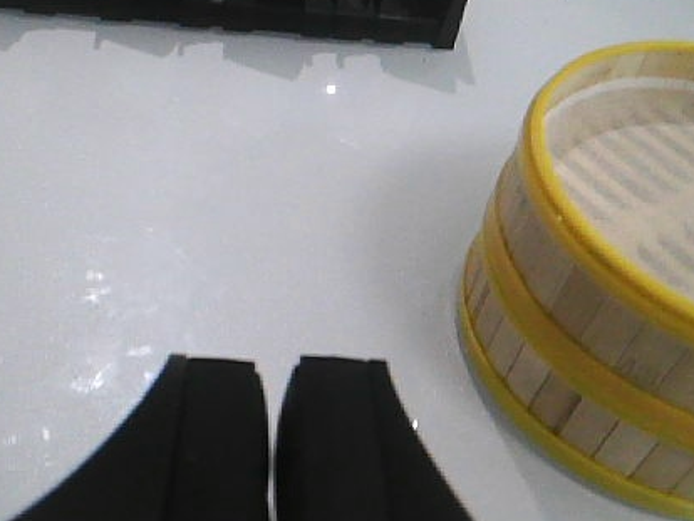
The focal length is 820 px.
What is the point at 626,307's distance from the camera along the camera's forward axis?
0.342 meters

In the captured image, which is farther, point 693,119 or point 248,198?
point 248,198

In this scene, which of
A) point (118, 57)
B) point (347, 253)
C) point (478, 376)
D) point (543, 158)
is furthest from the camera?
point (118, 57)

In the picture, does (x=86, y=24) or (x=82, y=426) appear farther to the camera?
(x=86, y=24)

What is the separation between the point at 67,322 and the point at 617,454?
0.279 meters

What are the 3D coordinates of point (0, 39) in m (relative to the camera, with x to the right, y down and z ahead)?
(-0.254, -0.162, 0.582)

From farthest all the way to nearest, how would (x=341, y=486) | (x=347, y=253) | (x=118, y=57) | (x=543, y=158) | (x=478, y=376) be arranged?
(x=118, y=57) → (x=347, y=253) → (x=478, y=376) → (x=543, y=158) → (x=341, y=486)

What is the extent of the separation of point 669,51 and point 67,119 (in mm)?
365

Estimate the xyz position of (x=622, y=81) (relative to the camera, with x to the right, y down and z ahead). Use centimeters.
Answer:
(14.2, -9.3, 43.9)

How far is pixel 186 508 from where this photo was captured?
0.084 meters

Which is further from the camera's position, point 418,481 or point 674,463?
point 674,463

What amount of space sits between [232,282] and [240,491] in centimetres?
38.2

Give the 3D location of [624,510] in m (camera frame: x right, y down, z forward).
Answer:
(0.131, 0.118, 0.412)

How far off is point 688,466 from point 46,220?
14.09 inches

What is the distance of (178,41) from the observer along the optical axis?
0.612 m

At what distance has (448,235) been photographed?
518 millimetres

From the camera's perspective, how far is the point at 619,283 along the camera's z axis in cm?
33.9

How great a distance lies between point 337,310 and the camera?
46.4 centimetres

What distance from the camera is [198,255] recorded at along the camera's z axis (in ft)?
1.557

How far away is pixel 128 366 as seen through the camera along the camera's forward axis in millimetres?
417

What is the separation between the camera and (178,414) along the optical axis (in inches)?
3.89

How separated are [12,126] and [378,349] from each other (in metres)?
0.282

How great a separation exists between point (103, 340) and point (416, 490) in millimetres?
362
